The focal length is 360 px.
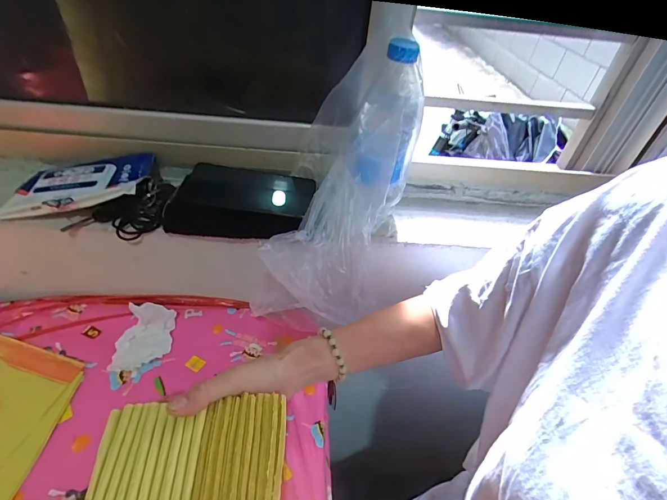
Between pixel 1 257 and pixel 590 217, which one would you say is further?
pixel 1 257

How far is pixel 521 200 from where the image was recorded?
0.557 meters

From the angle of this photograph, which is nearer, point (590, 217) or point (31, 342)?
point (590, 217)

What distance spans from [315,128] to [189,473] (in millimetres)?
400

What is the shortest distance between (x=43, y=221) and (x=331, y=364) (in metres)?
0.395

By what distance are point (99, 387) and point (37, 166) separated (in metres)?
0.320

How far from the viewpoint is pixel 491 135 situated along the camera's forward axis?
1305 millimetres

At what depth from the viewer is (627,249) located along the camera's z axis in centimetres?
22.3

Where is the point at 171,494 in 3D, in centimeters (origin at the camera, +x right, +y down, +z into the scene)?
(-11.5, 17.3, 25.8)

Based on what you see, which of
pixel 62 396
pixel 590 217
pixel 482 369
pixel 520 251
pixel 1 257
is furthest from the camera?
pixel 1 257

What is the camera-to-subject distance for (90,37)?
0.824 metres

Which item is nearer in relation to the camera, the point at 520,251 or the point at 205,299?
the point at 520,251

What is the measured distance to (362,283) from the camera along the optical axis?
510 millimetres

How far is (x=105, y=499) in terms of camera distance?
25.4cm

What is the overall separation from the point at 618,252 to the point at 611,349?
6.1 centimetres

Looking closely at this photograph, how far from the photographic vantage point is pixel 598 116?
0.605m

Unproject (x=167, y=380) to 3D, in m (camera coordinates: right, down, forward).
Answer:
(-0.208, 0.163, 0.455)

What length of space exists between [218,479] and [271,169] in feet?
1.241

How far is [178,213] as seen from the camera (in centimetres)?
45.1

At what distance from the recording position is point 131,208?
46.9cm

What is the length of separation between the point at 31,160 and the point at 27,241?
121 millimetres

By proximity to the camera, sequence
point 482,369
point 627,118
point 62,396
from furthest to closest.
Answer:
point 627,118, point 62,396, point 482,369

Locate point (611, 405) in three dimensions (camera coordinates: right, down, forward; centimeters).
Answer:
(15.5, 8.7, 20.4)
